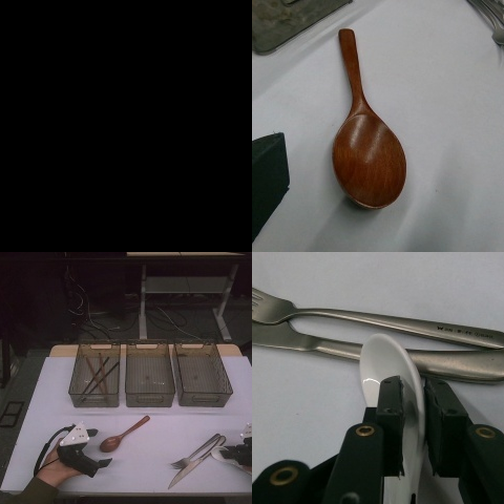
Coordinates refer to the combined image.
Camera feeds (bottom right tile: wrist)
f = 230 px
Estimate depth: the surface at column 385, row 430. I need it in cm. I'd say 7 centimetres.
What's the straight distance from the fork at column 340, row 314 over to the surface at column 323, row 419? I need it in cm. I'd say 6 centimetres.
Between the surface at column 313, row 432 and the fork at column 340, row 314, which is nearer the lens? The surface at column 313, row 432.
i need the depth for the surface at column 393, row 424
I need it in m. Maybe 0.07 metres.
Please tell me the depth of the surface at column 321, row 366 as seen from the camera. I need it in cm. Somewhere near 13 centimetres.
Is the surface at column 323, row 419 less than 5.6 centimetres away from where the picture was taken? no
